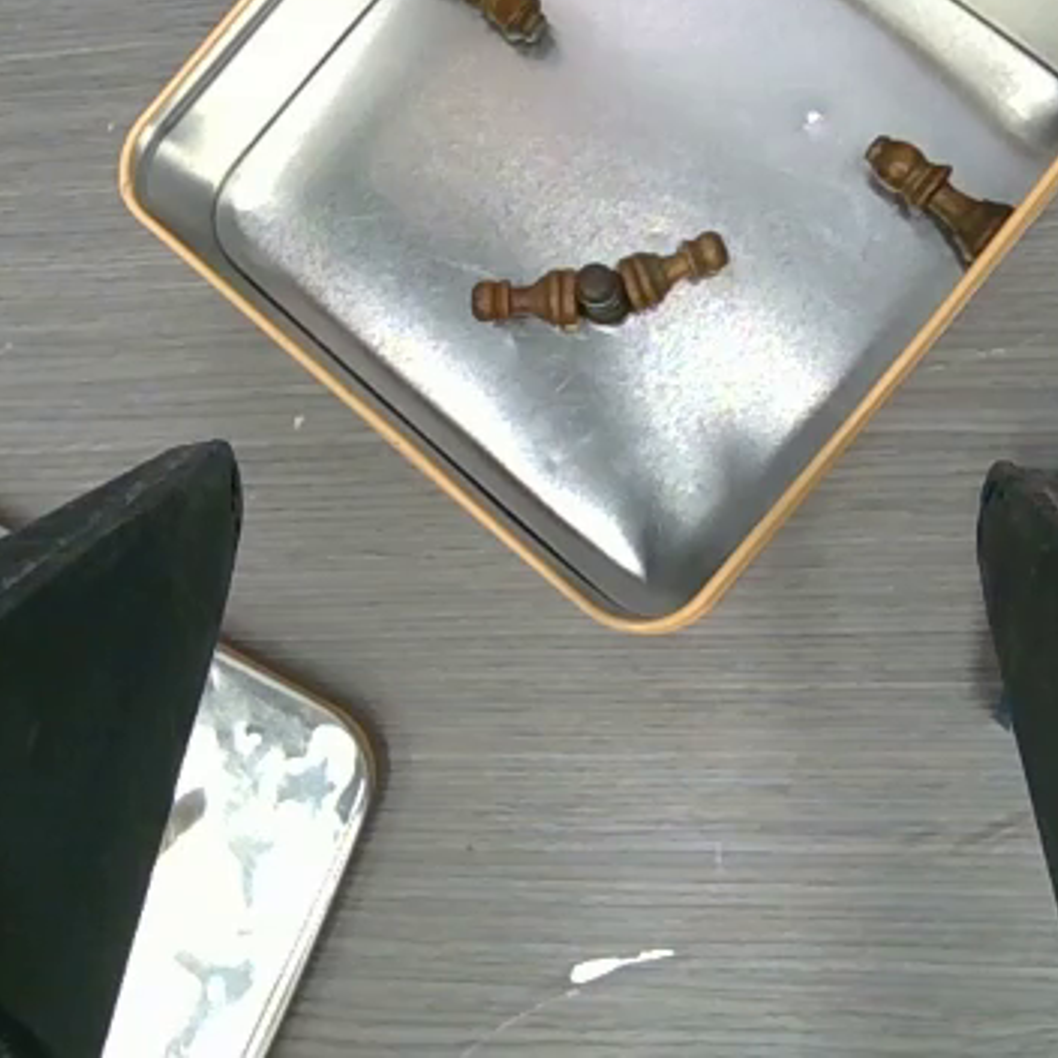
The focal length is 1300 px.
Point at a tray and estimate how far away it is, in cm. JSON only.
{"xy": [807, 7], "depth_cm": 35.9}
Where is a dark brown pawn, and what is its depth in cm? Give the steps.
Location: (921, 184)
Edges: (887, 136), (989, 238)
Size in the image = √((989 − 887)² + (238 − 136)²) = 144 px
Actual size ≈ 3.7 cm
Distance from the camera = focal length × actual size / size in the image = 1300 × 3.7 / 144 = 33.4 cm
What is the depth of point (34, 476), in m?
0.37
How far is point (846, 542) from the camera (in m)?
0.34
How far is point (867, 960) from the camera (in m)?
0.32
